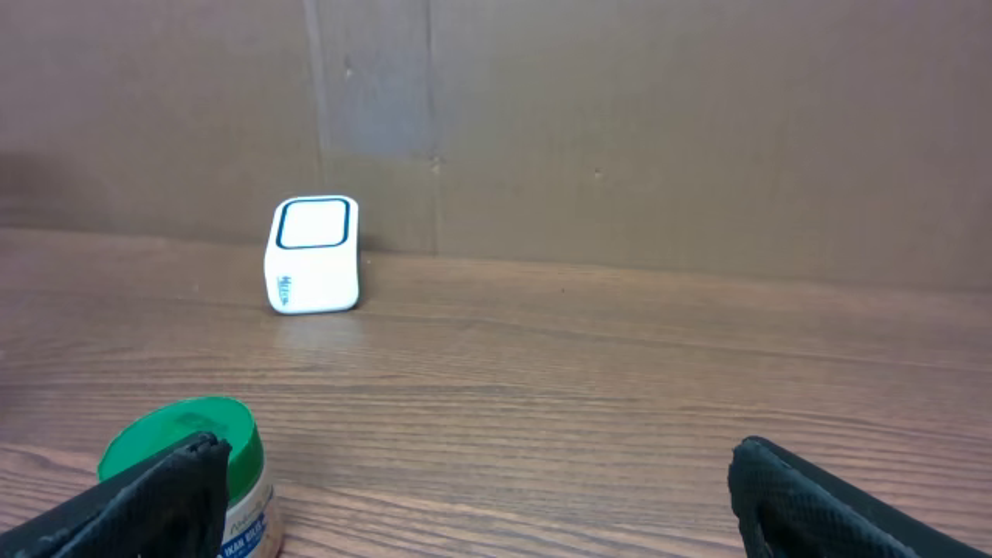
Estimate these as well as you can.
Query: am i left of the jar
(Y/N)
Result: N.
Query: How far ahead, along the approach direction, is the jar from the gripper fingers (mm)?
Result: 130
